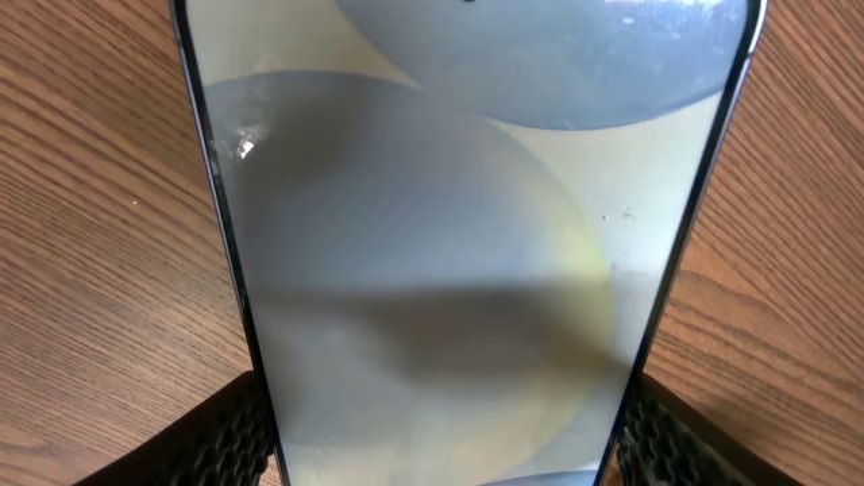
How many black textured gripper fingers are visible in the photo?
Two fingers
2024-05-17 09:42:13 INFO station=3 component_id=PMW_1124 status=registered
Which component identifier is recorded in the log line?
PMW_1124
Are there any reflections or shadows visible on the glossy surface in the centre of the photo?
Yes, the glossy surface shows bright glints and soft dark shadowy areas.
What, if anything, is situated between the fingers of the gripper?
A flat, glossy, phone-like object with a dark edge is between the fingers.
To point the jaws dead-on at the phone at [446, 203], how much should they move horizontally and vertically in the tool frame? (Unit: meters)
Approximately 0.003m to the right and 0.048m up.
